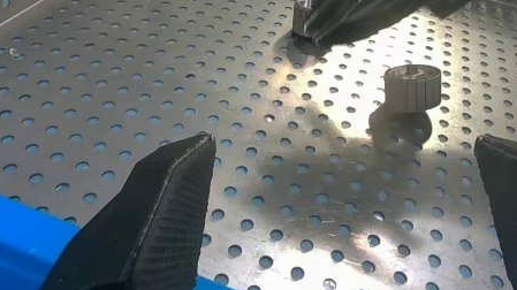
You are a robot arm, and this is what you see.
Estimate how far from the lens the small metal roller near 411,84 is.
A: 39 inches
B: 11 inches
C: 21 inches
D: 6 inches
B
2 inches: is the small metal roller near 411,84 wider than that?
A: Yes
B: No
B
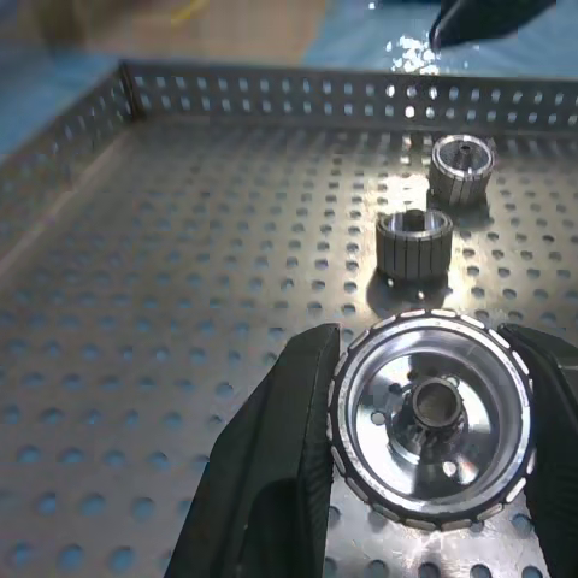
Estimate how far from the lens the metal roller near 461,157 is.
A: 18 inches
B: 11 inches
B
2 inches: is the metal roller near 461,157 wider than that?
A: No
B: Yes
A
